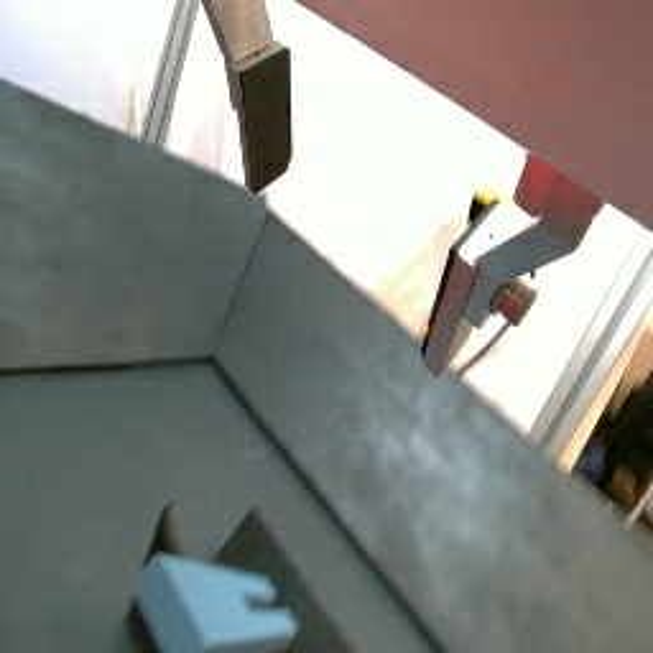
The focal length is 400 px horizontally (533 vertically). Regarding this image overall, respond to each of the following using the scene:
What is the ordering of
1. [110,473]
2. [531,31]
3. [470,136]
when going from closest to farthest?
[531,31], [110,473], [470,136]

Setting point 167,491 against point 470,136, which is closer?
point 167,491

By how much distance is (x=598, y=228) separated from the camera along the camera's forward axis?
1.634 feet

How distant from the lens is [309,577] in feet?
1.19

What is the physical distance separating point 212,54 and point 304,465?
0.72 meters

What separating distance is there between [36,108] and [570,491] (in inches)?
24.65

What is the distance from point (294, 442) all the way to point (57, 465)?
0.791 ft

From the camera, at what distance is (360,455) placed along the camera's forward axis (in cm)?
46.1

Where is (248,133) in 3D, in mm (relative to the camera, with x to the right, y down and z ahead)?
(-23, -49, 133)

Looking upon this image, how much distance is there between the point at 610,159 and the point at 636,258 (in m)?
0.51

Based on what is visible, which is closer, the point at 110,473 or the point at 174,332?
the point at 110,473

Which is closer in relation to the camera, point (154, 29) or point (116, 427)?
point (116, 427)

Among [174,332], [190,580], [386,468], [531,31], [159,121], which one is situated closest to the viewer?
[531,31]

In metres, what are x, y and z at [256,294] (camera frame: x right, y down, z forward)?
(-0.091, -0.038, 0.583)

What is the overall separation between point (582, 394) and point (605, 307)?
8.2 centimetres

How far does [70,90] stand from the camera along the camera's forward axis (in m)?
0.85

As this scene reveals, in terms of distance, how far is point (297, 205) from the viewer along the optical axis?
75.5 cm

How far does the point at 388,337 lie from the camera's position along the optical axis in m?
0.53

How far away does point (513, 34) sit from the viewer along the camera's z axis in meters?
0.06

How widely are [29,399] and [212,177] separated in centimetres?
32.6

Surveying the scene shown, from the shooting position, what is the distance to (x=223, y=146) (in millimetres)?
831

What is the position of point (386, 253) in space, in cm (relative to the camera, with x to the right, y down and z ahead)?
(10.9, -9.1, 64.7)

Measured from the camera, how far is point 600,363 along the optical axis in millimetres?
463
